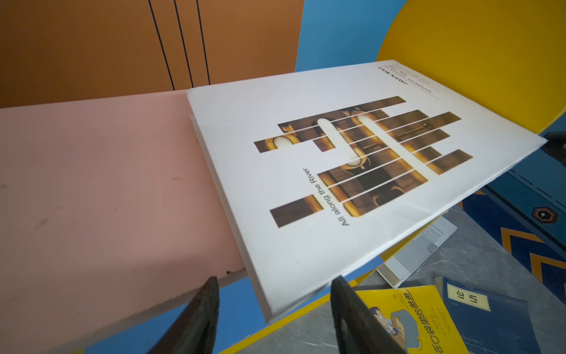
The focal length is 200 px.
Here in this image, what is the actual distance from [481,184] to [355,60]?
19.15 inches

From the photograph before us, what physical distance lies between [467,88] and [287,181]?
0.24 metres

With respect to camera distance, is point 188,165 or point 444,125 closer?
point 188,165

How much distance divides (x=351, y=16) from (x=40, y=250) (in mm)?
575

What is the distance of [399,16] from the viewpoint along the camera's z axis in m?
0.26

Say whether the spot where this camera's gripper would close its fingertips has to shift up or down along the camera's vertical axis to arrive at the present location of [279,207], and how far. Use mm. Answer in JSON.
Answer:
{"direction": "up", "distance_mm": 34}

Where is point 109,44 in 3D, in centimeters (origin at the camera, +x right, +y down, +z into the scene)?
(-27.8, -20.3, 33.2)

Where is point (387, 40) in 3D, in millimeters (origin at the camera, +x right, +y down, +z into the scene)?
(158, -176, 281)

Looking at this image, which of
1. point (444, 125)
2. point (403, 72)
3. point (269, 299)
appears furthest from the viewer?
point (403, 72)

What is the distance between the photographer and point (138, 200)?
12.8 cm

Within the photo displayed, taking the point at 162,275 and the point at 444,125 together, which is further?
the point at 444,125

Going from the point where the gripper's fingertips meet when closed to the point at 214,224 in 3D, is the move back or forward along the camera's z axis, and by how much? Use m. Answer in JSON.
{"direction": "forward", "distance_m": 0.028}

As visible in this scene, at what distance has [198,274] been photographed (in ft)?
0.34

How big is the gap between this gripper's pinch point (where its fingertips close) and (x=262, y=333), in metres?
0.41

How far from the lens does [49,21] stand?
292 mm

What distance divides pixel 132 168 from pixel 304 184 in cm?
12.5

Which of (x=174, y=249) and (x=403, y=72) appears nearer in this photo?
(x=174, y=249)

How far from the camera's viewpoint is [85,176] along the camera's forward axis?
0.450 feet

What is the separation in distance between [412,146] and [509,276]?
71.2cm

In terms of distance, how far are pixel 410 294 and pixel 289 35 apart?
61.6 centimetres

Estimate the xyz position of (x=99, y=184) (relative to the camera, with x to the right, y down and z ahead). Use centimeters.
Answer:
(-11.9, 0.7, 13.3)

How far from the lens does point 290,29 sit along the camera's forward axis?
0.41 metres

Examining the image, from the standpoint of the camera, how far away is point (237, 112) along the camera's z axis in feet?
0.51

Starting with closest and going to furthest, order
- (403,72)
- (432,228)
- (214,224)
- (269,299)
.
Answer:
(269,299) < (214,224) < (403,72) < (432,228)

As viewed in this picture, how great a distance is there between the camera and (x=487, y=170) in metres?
0.14

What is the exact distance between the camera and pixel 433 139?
158 mm

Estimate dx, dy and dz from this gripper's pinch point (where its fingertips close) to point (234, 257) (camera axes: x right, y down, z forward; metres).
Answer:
(-0.022, -0.008, 0.016)
